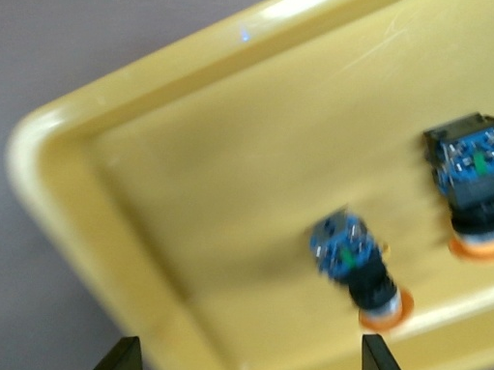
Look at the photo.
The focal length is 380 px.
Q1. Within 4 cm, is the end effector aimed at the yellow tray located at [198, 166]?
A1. No.

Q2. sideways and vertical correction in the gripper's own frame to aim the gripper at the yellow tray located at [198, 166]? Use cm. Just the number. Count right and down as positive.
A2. [-3.5, -7.6]

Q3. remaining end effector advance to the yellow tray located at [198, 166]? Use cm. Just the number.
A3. 6.7

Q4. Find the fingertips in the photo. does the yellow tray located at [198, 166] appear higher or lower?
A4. Higher.

